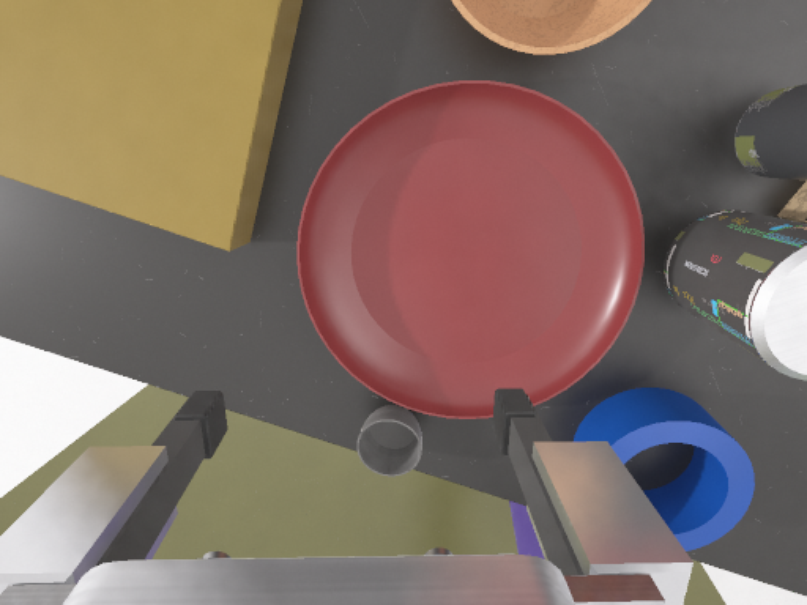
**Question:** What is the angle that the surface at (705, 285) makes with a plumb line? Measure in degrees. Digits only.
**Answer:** 0

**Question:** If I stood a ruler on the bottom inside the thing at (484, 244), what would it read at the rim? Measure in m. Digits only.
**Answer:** 0.03

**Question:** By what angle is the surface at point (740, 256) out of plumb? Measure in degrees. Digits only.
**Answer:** 0

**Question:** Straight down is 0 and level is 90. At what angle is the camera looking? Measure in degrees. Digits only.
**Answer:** 18

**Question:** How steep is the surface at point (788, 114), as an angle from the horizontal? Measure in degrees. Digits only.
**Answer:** 90

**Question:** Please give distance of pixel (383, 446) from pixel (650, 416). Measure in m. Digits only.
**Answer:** 0.20

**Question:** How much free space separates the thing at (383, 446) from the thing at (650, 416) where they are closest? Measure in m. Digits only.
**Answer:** 0.12

